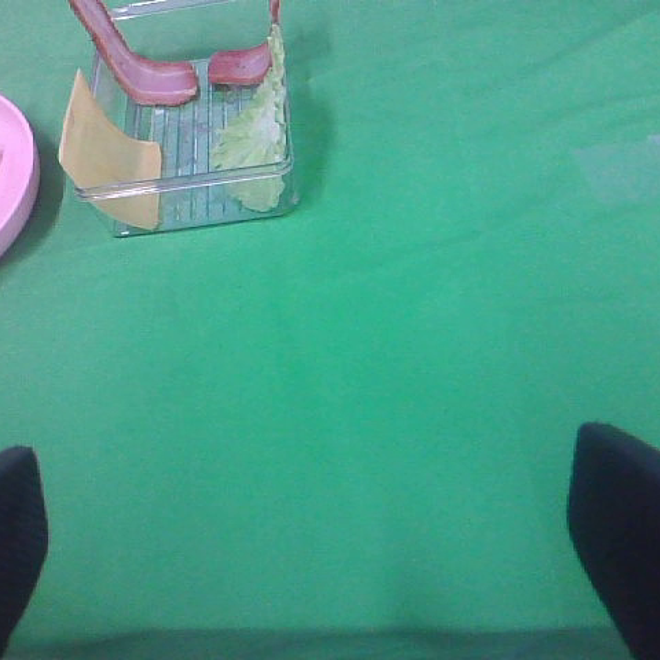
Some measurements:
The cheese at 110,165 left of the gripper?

Yes

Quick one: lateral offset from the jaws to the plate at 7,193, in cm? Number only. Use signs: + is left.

+18.8

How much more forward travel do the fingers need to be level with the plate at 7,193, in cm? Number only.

37.1

